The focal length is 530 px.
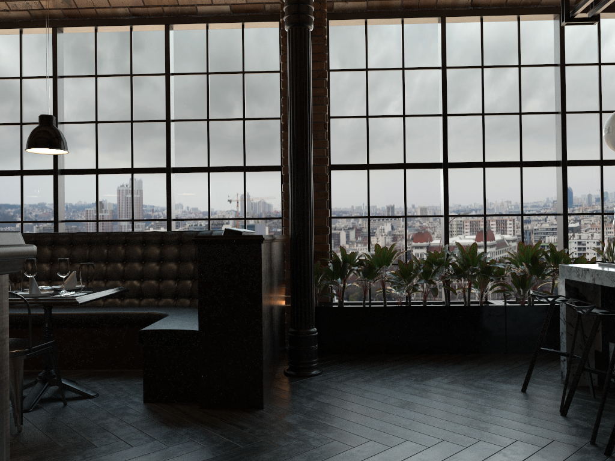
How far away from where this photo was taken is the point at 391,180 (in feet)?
18.6

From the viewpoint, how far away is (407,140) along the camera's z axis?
5.68 meters

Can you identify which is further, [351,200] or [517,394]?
[351,200]

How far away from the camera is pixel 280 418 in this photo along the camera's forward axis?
3342 mm

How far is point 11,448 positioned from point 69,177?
3536 mm

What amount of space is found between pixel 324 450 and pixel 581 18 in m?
3.94

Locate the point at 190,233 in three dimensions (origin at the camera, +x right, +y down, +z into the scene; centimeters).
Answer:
(-114, 3, 515)

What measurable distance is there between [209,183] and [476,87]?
3.02 m

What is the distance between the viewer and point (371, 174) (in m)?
5.69

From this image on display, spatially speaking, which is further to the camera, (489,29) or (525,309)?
(489,29)

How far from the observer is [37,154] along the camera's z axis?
5820mm

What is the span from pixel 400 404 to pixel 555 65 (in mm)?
4084

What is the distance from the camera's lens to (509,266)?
5.23 m

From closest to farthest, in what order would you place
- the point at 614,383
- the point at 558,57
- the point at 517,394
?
the point at 614,383 < the point at 517,394 < the point at 558,57

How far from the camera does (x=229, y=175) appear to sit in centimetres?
574

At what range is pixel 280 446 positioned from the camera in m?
2.88

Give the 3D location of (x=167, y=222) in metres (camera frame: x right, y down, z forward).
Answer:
(-1.49, -0.08, 5.68)

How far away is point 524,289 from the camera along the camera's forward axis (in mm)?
5027

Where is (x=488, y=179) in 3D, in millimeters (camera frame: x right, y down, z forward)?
(1920, -538, 5646)

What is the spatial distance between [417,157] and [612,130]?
7.34 ft

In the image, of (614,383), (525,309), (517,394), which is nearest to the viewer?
(614,383)

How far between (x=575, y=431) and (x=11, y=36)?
644 centimetres

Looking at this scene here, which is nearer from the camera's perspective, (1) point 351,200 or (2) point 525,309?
(2) point 525,309
